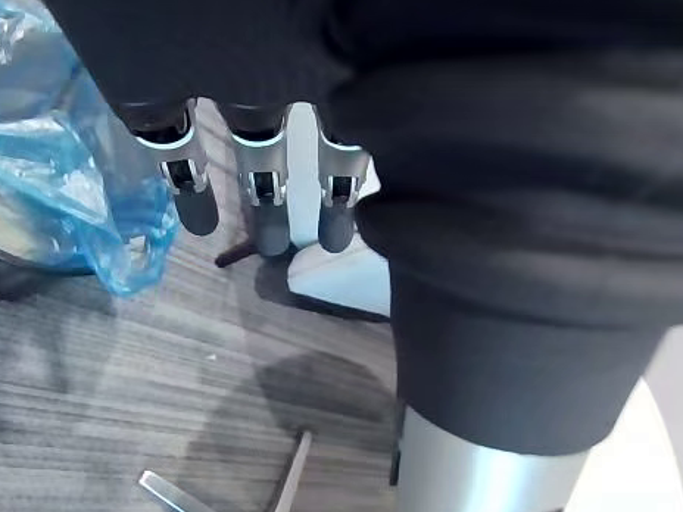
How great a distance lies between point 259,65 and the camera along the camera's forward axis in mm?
79

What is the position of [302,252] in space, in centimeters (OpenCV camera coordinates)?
(-6.5, -0.5, 74.3)

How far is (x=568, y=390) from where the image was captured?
0.063 m

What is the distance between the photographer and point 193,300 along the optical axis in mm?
677

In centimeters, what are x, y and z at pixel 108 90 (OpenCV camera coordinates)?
(-4.7, -3.3, 9.6)

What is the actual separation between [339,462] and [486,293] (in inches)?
32.74

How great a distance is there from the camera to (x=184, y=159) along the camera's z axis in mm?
144

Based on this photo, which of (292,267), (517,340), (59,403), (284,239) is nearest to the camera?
(517,340)

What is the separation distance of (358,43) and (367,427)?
887 millimetres

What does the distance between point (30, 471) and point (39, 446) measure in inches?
1.07

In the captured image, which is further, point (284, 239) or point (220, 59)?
point (284, 239)

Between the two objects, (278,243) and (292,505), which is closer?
(278,243)

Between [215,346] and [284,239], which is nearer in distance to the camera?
[284,239]

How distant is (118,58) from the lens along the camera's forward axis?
84mm

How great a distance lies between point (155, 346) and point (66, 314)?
11.5 cm

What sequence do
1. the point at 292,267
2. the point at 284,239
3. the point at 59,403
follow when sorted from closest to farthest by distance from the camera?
the point at 284,239, the point at 59,403, the point at 292,267

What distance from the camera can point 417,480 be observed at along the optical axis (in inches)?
3.12

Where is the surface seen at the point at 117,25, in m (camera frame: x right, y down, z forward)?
(-0.036, -0.036, 0.076)

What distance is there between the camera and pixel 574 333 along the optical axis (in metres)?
0.059

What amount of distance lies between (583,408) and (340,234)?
11.9cm

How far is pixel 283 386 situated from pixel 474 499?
2.346ft

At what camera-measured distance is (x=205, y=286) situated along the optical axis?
69.8 centimetres

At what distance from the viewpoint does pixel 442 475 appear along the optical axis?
0.074 meters
